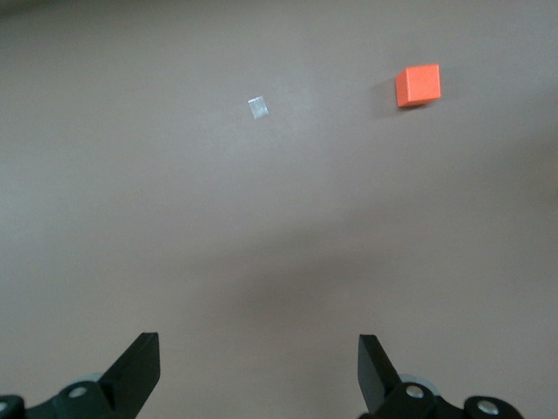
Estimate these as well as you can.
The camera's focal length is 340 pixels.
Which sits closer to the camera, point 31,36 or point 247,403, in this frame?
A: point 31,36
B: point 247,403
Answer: A: point 31,36
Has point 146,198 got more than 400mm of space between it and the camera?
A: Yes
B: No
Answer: A: Yes
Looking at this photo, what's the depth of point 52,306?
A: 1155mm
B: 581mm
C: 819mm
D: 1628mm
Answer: B: 581mm
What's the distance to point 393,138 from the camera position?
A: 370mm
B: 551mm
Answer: B: 551mm
